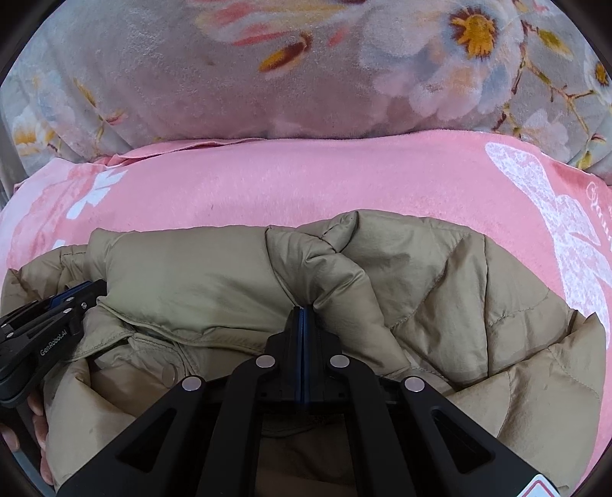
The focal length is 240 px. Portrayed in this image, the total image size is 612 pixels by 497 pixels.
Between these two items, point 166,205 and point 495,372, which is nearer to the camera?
point 495,372

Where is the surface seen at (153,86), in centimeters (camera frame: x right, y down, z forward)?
(-17.5, -19.3, 17.2)

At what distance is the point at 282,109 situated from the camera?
8.61 inches

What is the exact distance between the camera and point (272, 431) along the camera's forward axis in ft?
0.24

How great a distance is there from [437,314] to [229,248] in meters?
0.10

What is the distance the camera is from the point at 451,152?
0.21m

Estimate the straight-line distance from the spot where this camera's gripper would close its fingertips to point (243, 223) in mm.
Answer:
81

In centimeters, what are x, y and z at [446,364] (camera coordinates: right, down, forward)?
(5.5, 4.2, 7.5)

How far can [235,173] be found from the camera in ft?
0.66

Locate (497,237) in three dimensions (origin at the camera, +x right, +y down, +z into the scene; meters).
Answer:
(0.136, -0.013, 0.129)

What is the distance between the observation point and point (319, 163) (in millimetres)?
202

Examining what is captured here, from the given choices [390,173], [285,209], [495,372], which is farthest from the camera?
[390,173]

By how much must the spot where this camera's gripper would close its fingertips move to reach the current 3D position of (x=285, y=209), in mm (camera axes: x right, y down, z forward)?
(-16, -69, 33)

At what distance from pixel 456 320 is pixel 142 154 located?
40.1cm

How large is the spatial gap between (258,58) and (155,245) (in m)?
0.18

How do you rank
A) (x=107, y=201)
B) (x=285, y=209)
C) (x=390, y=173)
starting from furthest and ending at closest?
1. (x=107, y=201)
2. (x=390, y=173)
3. (x=285, y=209)

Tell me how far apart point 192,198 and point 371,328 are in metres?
0.18

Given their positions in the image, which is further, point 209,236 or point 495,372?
point 209,236

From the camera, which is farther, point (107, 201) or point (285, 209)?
point (107, 201)

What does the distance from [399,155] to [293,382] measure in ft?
0.72

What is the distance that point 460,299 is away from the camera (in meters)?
0.08

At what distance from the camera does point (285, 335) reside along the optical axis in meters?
0.09

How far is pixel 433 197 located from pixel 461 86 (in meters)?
0.17

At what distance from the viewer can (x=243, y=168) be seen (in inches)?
8.14

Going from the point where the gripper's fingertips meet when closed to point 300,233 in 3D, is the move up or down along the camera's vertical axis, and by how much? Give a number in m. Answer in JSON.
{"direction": "up", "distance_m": 0.048}

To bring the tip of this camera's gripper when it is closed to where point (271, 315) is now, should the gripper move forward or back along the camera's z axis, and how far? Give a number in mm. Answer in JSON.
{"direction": "back", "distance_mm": 23}

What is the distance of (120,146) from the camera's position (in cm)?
26.3
